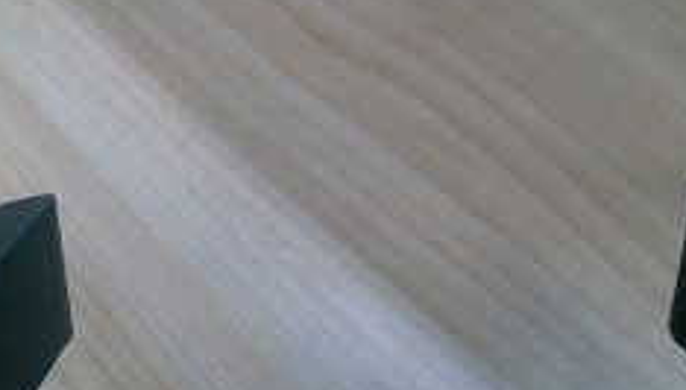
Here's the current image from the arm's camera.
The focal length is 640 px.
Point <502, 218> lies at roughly 19.5 centimetres from the camera.
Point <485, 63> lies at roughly 21.5 centimetres from the camera.
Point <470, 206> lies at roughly 19.4 centimetres from the camera.
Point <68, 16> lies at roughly 18.6 centimetres from the camera.
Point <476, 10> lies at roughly 22.3 centimetres from the camera.
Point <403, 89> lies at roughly 20.3 centimetres from the camera.
